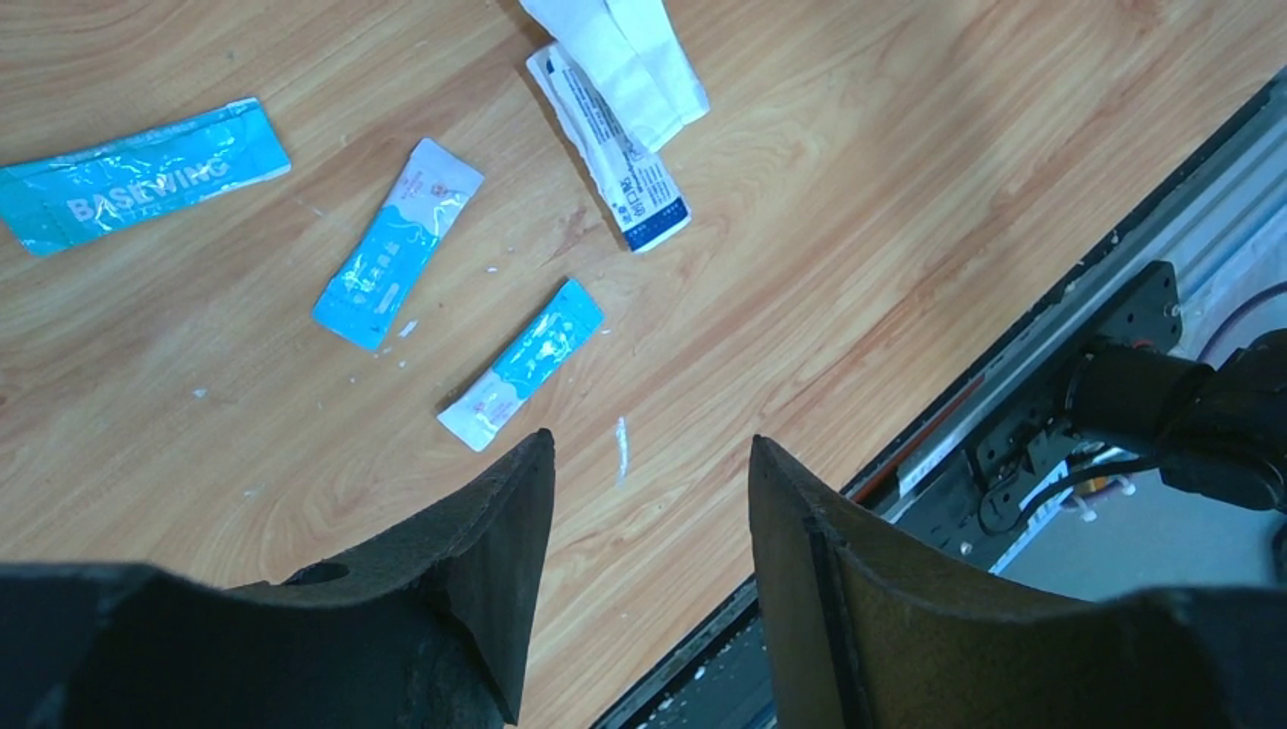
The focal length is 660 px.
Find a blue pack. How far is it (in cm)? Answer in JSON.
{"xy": [87, 193], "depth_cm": 19.1}
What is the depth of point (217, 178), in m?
0.204
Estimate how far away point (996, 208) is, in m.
0.361
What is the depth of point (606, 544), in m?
0.306
